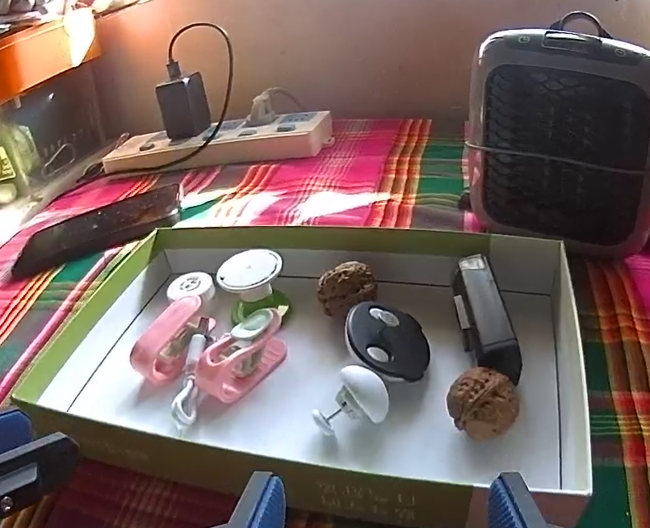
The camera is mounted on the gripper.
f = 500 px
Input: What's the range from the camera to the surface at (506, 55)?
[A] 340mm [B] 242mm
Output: [B] 242mm
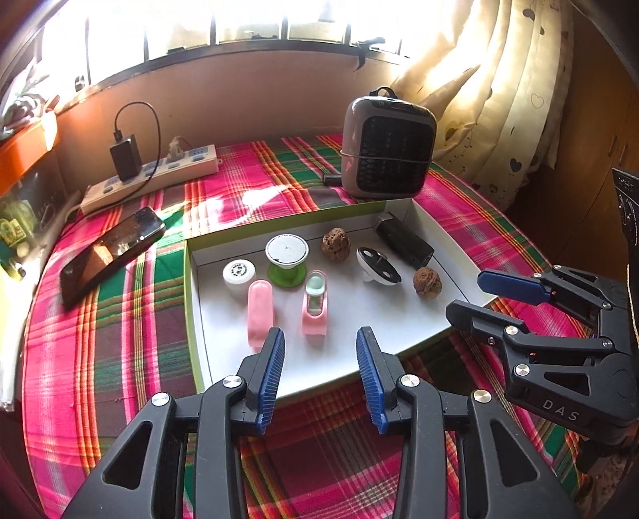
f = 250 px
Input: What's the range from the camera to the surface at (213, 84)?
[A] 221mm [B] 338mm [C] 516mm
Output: [B] 338mm
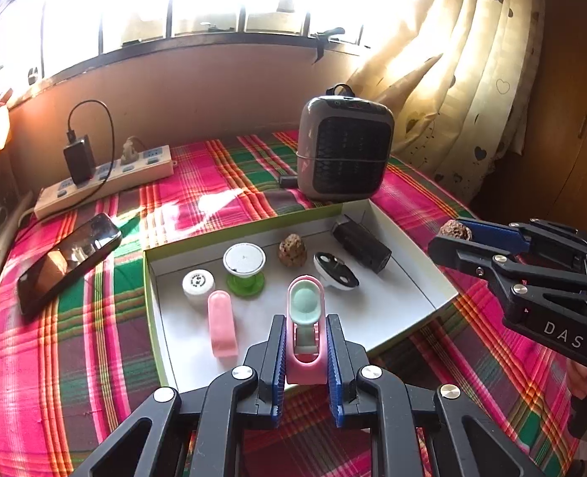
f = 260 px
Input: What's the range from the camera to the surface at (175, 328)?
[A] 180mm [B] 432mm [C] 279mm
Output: [A] 180mm
